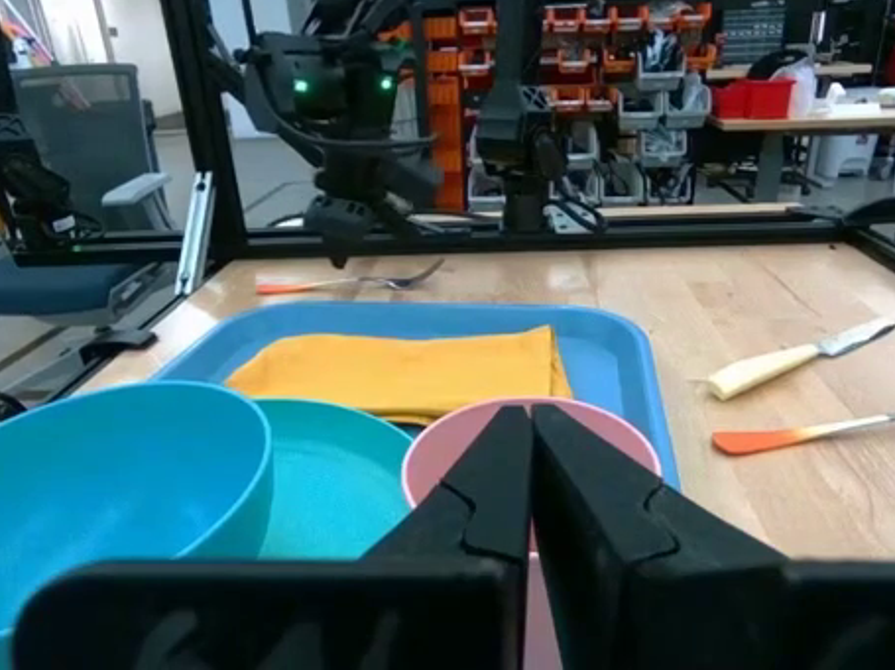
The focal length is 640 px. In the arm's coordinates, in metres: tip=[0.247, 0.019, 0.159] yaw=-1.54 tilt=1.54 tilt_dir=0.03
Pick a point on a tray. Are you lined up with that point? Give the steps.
Tray: pixel (602, 342)
Where the gripper would land if it went straight down: below the picture
Error right in the picture ≈ 0.091 m
Error up in the picture ≈ 0.369 m
Picture right, in the arm's axes = (cos(yaw), sin(yaw)) = (cos(-1.54), sin(-1.54)) = (0.031, -1.000)
Picture up, in the arm's axes = (-sin(yaw), cos(yaw)) = (1.000, 0.031)
Move = error right × picture right + error up × picture up = 0.091 × (0.031, -1.000) + 0.369 × (1.000, 0.031) = (0.372, -0.080) m
Target = tip + move = (0.247, 0.019) + (0.372, -0.080) = (0.619, -0.061) m
Distance to move = √(0.372² + (-0.080)²) = 0.381 m
Lined up (within 0.02 m)? 0.381 ≥ 0.02, so no
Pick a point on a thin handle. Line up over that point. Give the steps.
Thin handle: pixel (750, 372)
Where the gripper would land if it went straight down: below the picture
Error right in the picture ≈ 0.182 m
Error up in the picture ≈ 0.306 m
Picture right, in the arm's axes = (cos(yaw), sin(yaw)) = (cos(-1.54), sin(-1.54)) = (0.031, -1.000)
Picture up, in the arm's axes = (-sin(yaw), cos(yaw)) = (1.000, 0.031)
Move = error right × picture right + error up × picture up = 0.182 × (0.031, -1.000) + 0.306 × (1.000, 0.031) = (0.312, -0.173) m
Target = tip + move = (0.247, 0.019) + (0.312, -0.173) = (0.559, -0.154) m
Distance to move = √(0.312² + (-0.173)²) = 0.357 m
Already lined up (within 0.02 m)? 0.357 ≥ 0.02, so no
